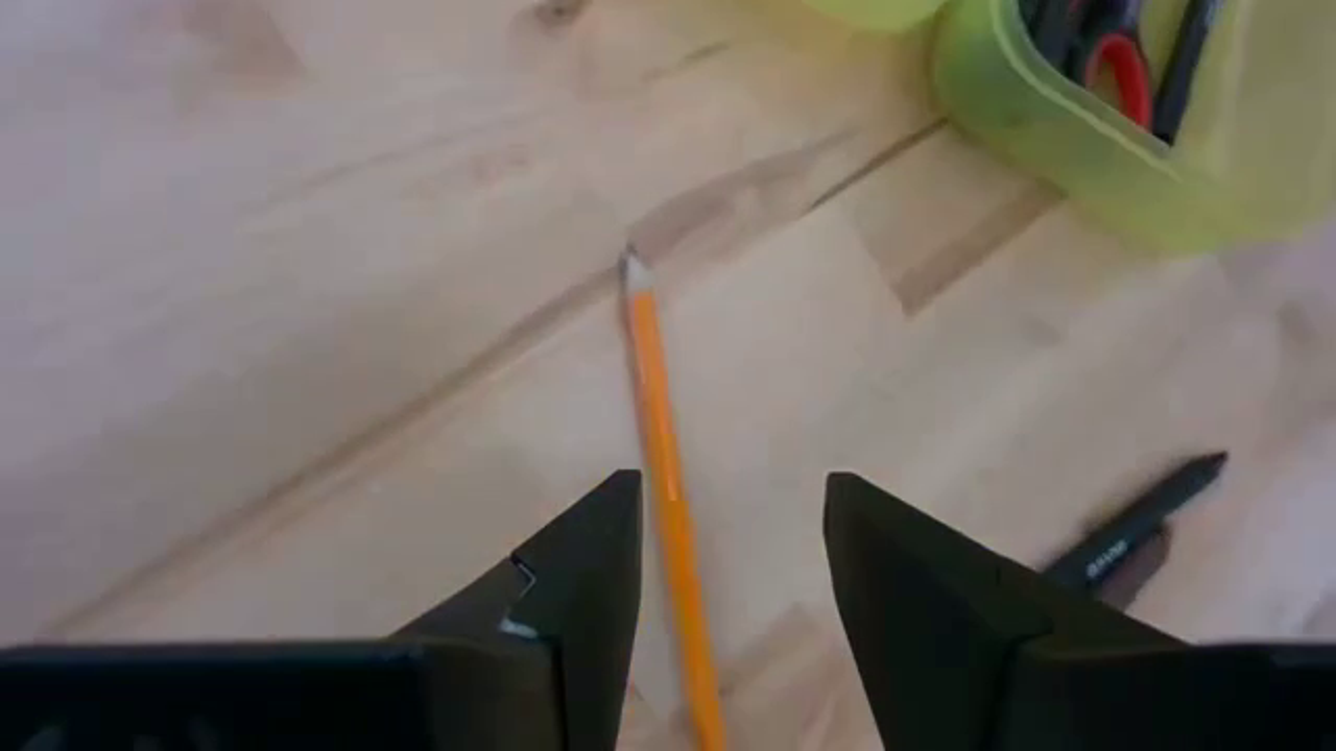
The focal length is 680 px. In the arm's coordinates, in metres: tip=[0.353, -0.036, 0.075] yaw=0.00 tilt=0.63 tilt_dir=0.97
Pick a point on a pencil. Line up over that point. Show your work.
Pencil: pixel (664, 459)
Going straight down, the gripper lands at: (611, 498)
Gap right in the picture ≈ 0.014 m
Gap up in the picture ≈ 0.010 m
Picture right, in the arm's axes = (cos(yaw), sin(yaw)) = (cos(0.00), sin(0.00)) = (1.000, 0.000)
Picture up, in the arm's axes = (-sin(yaw), cos(yaw)) = (0.000, 1.000)
Move = gap right × picture right + gap up × picture up = 0.014 × (1.000, 0.000) + 0.010 × (0.000, 1.000) = (0.014, 0.010) m
New position = tip + move = (0.353, -0.036) + (0.014, 0.010) = (0.367, -0.026) m
Distance to move = √(0.014² + 0.010²) = 0.017 m
Lined up before the move (within 0.02 m)? 0.017 < 0.02, so yes
